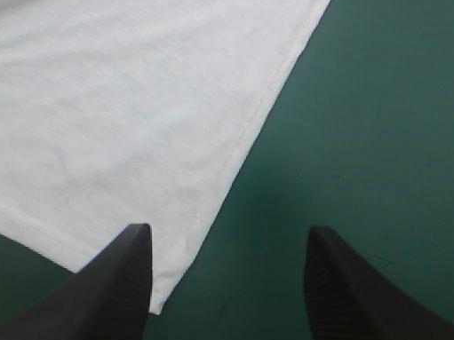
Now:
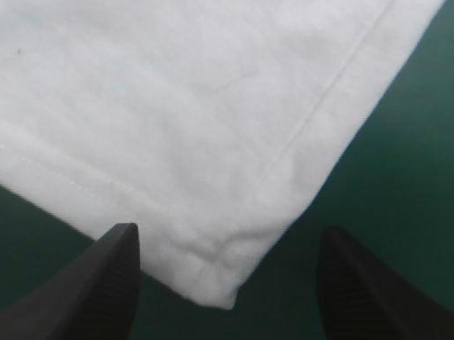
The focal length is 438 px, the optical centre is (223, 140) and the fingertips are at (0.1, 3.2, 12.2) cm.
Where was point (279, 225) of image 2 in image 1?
[181, 270]
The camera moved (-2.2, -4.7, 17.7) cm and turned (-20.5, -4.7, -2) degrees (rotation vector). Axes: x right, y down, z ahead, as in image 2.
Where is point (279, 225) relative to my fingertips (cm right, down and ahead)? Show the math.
In image 1: (181, 270)
Lens distortion: small
With the camera's turn undone = (181, 270) rotated by (20.5, 4.7, 2) degrees = (217, 108)
Disparity in y = 108 - 225 = -117 px
Pixels from centre = 108 - 140 = -32 px
Depth = (focal length * move down - pixels from centre * move ahead) / disparity = (438 * (-4.7) - (-32) * 17.7) / (-117) = (-2058.6 - (-566.4)) / (-117) = -1492.2 / (-117) = 12.8 cm
Right of the camera = (x - centre x) * depth / focal length = (279 - 223) * 12.8 / 438 = 1.6 cm
Down from the camera = (y - centre y) * depth / focal length = (225 - 140) * 12.8 / 438 = 2.5 cm
From the fingertips = (right, down, depth) - fingertips = (1.6, 2.5, 12.8) - (0.1, 3.2, 12.2) = (1.5, -0.7, 0.6) cm
Between the fingers? maybe
